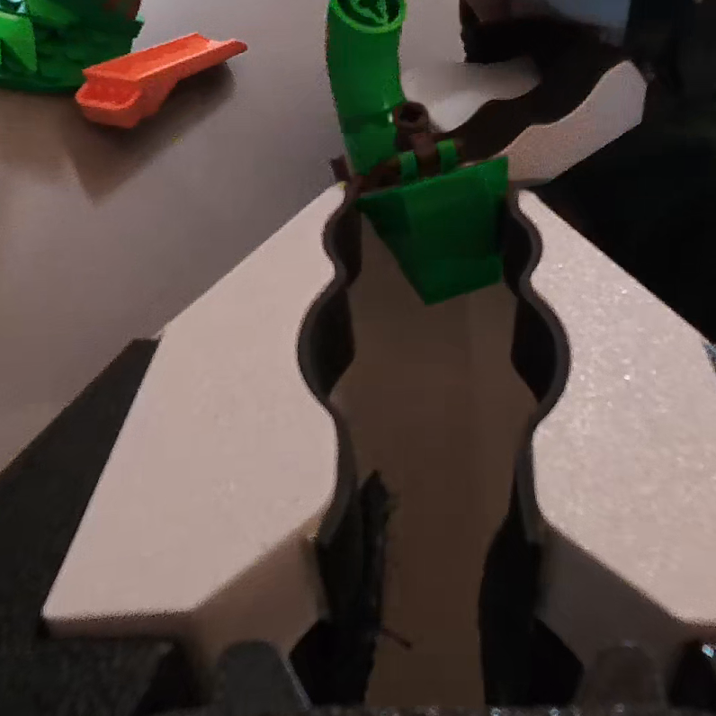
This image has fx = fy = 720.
[INFO] depth at the point at column 186, row 155 (cm): 20.9
[INFO] the point at column 59, row 376 depth from viewpoint (cm): 15.9
[INFO] lens-to-point at column 577, row 79 distance (cm): 18.6
[INFO] est. distance the point at column 59, row 376 to the point at column 186, row 155 (cm): 8.1
[INFO] the point at column 86, row 62 depth estimate (cm): 19.6
